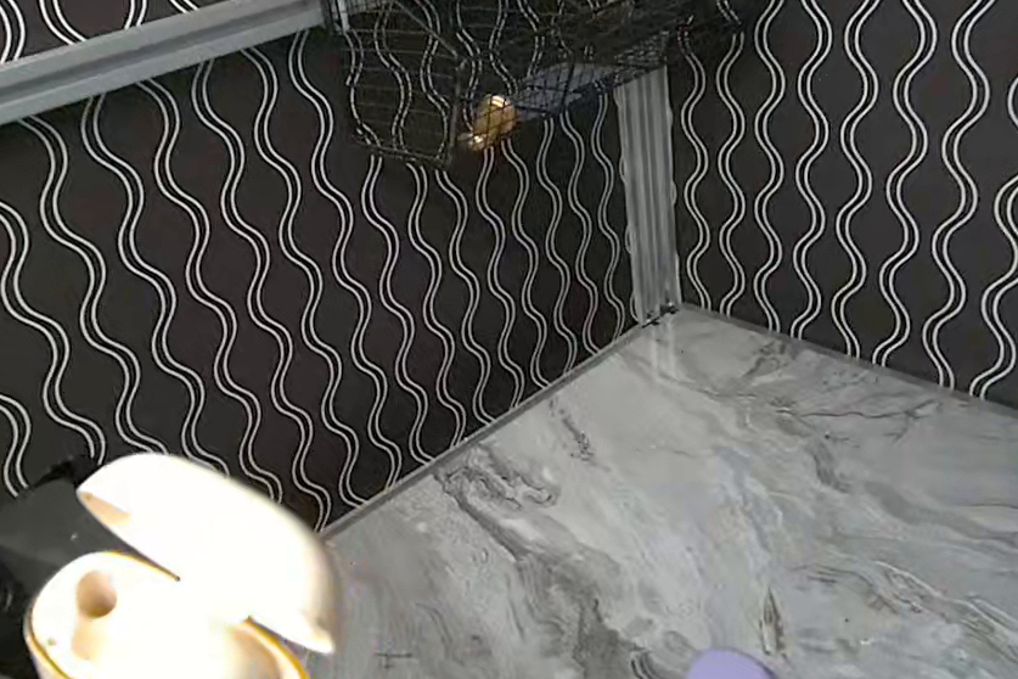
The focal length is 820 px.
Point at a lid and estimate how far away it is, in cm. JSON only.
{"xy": [195, 520], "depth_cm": 13.9}
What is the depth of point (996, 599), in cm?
50.8
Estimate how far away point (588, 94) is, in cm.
68.9
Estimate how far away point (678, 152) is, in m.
0.88
